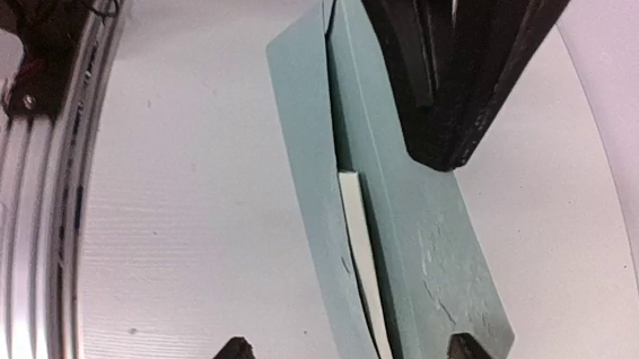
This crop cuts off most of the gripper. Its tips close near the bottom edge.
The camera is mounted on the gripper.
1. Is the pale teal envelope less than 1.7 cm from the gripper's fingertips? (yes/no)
no
